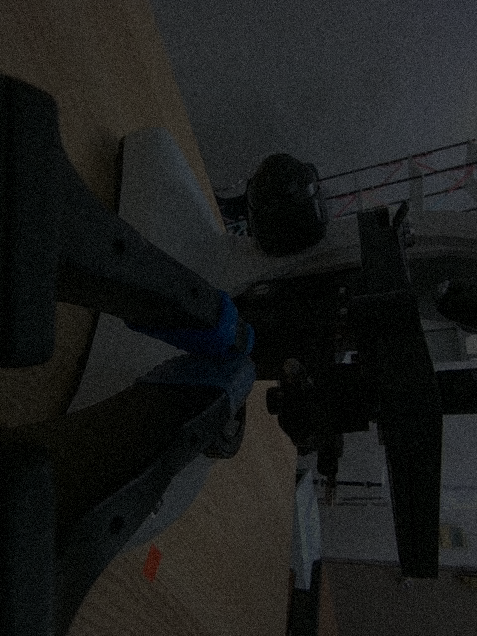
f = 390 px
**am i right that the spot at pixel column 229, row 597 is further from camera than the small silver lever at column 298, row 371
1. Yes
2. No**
1.

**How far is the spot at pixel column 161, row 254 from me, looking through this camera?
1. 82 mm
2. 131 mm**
1.

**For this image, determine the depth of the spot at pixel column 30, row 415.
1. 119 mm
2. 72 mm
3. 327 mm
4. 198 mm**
4.

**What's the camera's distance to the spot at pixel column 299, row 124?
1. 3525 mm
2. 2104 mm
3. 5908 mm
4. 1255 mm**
4.

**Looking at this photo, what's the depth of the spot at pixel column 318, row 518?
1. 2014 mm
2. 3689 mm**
1.

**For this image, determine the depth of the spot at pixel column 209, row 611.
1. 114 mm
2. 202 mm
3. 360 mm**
3.

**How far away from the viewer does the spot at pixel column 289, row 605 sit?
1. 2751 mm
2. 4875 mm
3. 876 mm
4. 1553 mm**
3.

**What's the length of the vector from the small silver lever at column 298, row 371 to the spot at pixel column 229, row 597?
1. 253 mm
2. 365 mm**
2.

